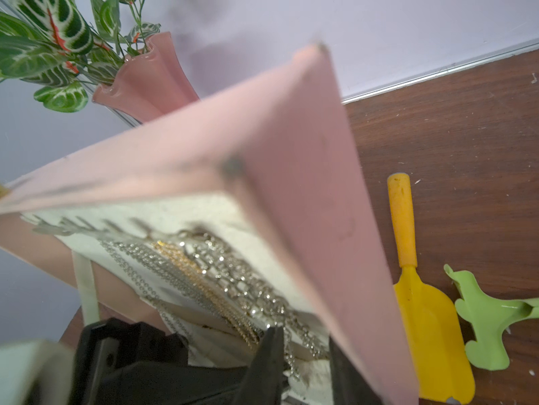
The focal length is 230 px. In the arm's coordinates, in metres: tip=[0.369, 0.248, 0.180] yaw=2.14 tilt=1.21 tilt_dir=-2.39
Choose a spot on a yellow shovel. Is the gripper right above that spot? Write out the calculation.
Yellow shovel: at (431, 324)
Spot straight below the gripper: (375, 375)
Offset right in the image ≈ 0.058 m
Offset up in the image ≈ 0.032 m
Image right, in the arm's axes = (cos(yaw), sin(yaw)) = (cos(2.14), sin(2.14)) = (-0.539, 0.842)
Image up, in the arm's axes = (-sin(yaw), cos(yaw)) = (-0.842, -0.539)
Move = offset right × image right + offset up × image up = 0.058 × (-0.539, 0.842) + 0.032 × (-0.842, -0.539) = (-0.058, 0.032) m
Target = tip + move = (0.369, 0.248) + (-0.058, 0.032) = (0.311, 0.280) m
Length of the move = √((-0.058)² + 0.032²) = 0.066 m
Lined up (within 0.02 m)? 0.066 ≥ 0.02, so no
